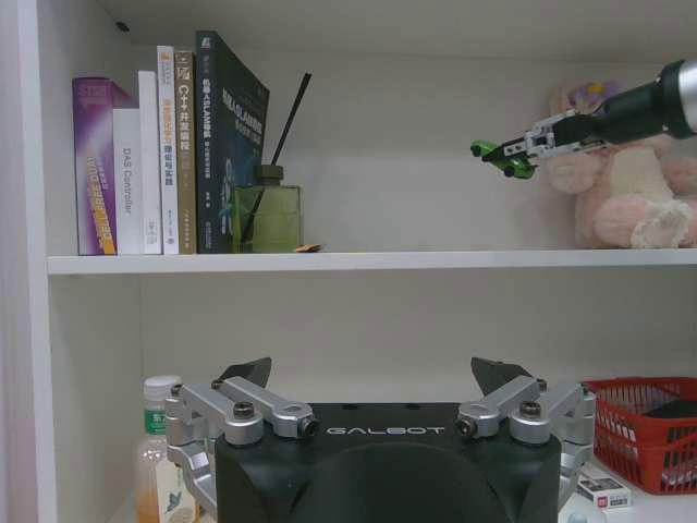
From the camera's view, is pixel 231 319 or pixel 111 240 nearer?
pixel 111 240

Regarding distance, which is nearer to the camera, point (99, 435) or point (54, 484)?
point (54, 484)

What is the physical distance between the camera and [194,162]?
494 mm

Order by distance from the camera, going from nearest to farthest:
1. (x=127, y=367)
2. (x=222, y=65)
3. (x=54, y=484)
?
(x=54, y=484), (x=222, y=65), (x=127, y=367)

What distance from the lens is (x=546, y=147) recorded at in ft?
1.45

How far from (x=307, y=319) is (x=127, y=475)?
341 mm

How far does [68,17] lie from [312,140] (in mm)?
341

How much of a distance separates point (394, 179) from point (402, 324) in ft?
0.79

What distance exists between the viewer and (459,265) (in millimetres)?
476

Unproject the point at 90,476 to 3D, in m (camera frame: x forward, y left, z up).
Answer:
(0.509, 0.310, -0.251)

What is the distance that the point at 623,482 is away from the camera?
24.71 inches

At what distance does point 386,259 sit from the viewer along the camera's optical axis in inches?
18.30

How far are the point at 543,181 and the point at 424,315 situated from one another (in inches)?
12.17

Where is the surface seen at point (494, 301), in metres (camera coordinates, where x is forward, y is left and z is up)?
(0.730, -0.248, -0.058)

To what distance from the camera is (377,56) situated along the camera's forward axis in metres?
0.69

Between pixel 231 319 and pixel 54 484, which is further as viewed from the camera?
pixel 231 319

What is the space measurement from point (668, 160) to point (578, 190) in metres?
0.17

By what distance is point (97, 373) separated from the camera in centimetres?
52.9

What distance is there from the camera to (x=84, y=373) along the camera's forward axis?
50.0cm

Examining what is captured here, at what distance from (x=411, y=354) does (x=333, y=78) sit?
469 mm

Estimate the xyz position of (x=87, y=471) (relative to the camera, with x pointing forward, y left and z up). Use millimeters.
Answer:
(501, 309, -240)

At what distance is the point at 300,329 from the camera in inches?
27.56

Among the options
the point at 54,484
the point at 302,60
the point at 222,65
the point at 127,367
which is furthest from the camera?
the point at 302,60
